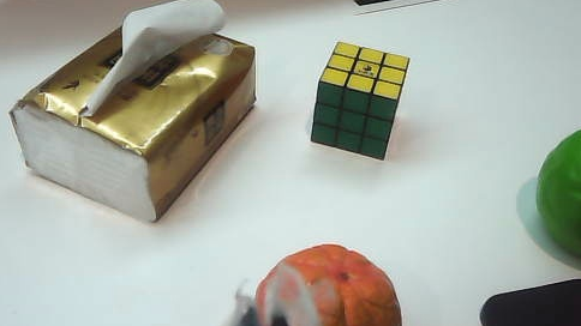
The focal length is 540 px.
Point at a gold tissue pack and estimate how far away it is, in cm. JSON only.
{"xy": [130, 157], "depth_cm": 31.0}
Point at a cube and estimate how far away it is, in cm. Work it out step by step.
Location: (361, 79)
Edges: (344, 149), (370, 48)
Size in the image = √((370 - 344)² + (149 - 48)²) = 104 px
Physical size ≈ 7.9 cm
Distance = focal length · physical size / size in the image = 540 · 7.9 / 104 = 41.0 cm
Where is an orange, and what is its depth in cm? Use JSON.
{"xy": [361, 319], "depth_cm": 23.2}
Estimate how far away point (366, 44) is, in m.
0.525
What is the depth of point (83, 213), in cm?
34.0
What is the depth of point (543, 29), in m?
0.583
